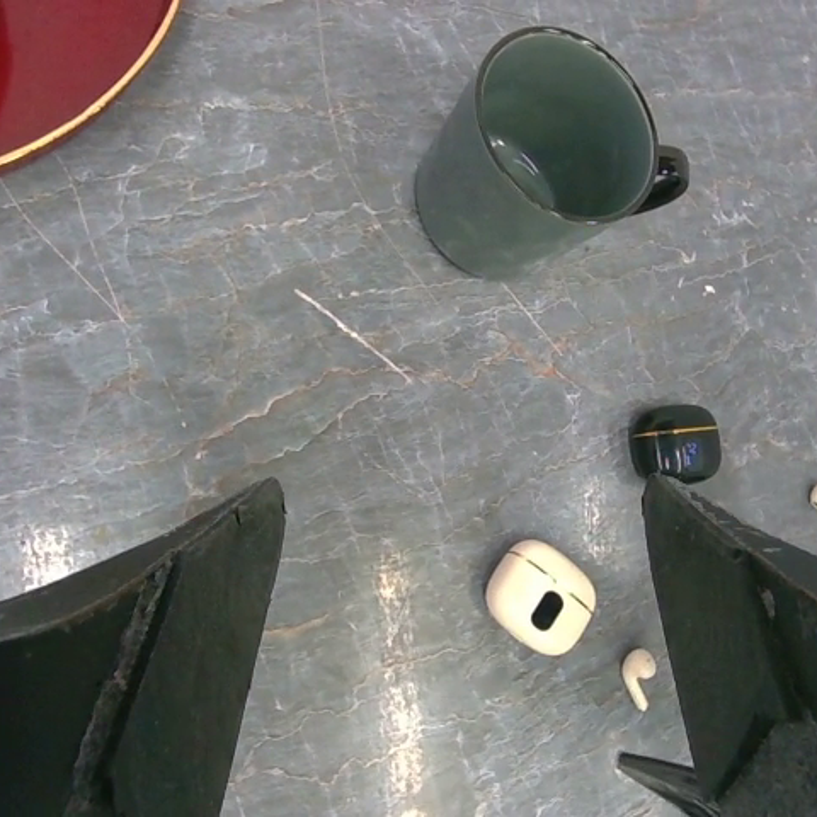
(1) Give the along-axis distance from the fingertip plane to the white earbud at (x=637, y=668).
Solution: 0.04 m
(2) With 0.2 m more along my pointing direction, would I still be short of the green mug at (x=547, y=154)?
Solution: Yes
(3) Find the left/right offset of the white earbud at (x=637, y=668) relative to the tips of the gripper.
Solution: Right 0.09 m
(4) For the green mug at (x=547, y=154), what's the left/right correction for the gripper?
Solution: Right 0.04 m
